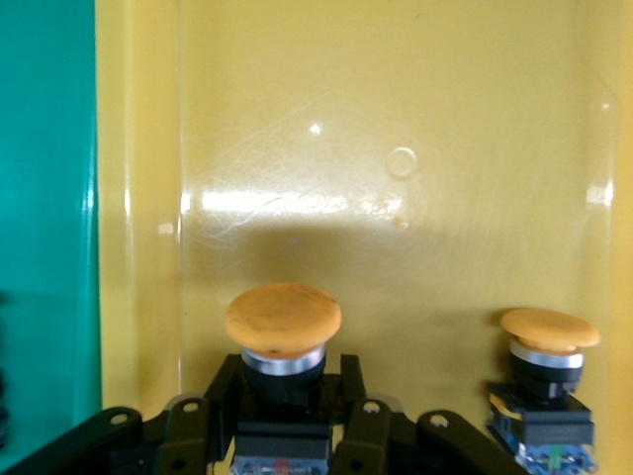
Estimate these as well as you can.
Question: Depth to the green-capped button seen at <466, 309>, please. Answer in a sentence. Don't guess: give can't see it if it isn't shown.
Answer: can't see it

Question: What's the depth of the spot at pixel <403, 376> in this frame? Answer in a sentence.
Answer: Looking through the camera, the spot at pixel <403, 376> is about 19.2 cm away.

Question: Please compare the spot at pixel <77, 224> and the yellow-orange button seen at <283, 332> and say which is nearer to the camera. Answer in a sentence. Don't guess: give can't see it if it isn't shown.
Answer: The spot at pixel <77, 224> and the yellow-orange button seen at <283, 332> differ in depth, and the closer of them is the yellow-orange button seen at <283, 332>.

